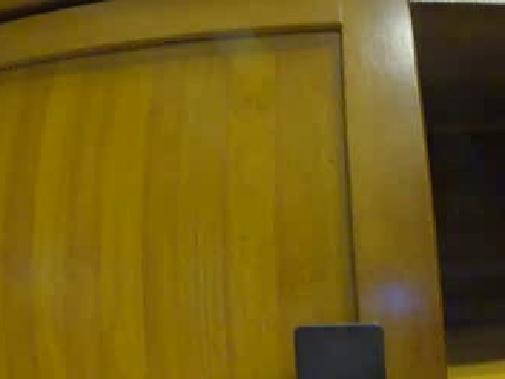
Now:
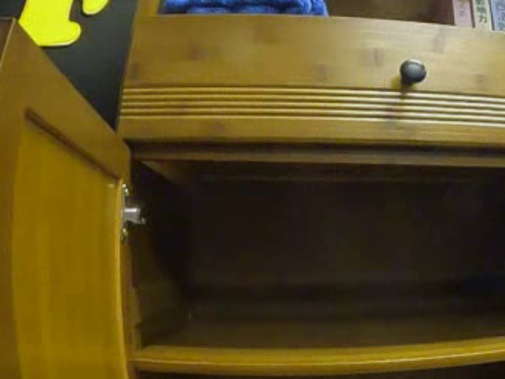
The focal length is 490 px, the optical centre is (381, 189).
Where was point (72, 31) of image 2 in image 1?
hidden
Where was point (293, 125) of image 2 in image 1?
out of view
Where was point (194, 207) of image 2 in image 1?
hidden
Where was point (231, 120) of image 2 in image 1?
out of view
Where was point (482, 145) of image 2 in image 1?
out of view
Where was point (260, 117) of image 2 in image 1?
out of view
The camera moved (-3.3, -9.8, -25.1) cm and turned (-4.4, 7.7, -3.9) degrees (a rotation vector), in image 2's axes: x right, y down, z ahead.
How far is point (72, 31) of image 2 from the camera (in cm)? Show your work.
Match in image 1: hidden, so can't triangulate
Depth ≈ 77.9 cm
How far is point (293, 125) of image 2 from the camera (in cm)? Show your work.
Match in image 1: out of view, so can't triangulate
Depth ≈ 44.9 cm
